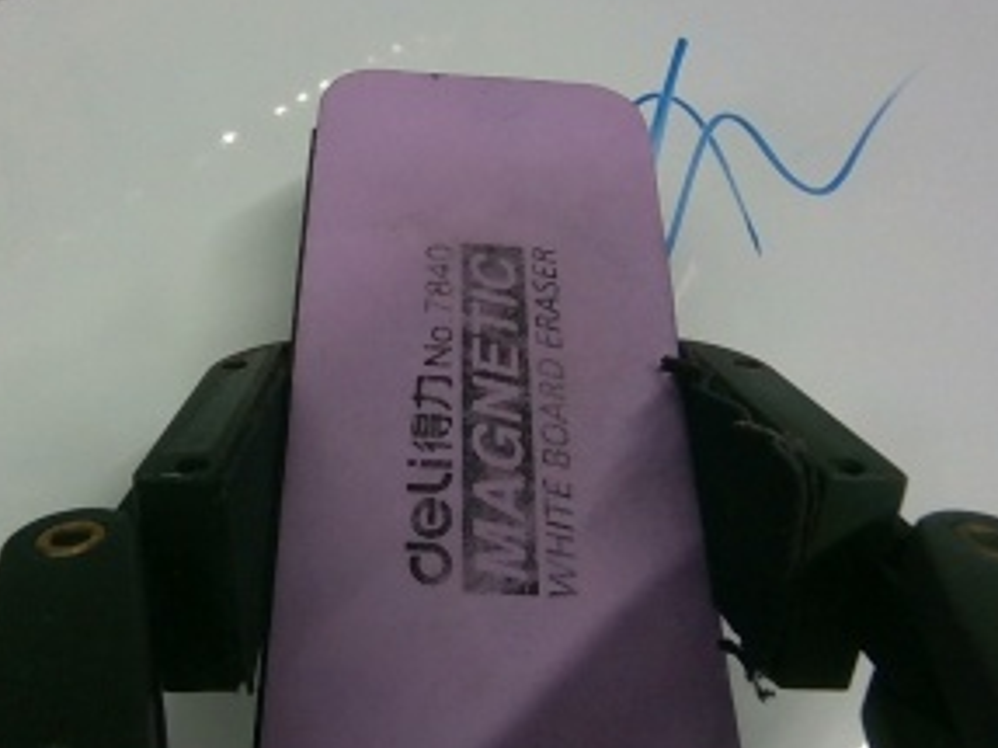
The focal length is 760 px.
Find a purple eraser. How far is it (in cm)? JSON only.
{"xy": [495, 659], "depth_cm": 7.5}
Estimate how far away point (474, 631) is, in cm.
7.6
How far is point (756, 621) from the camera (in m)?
0.07
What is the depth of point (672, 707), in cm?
7.4
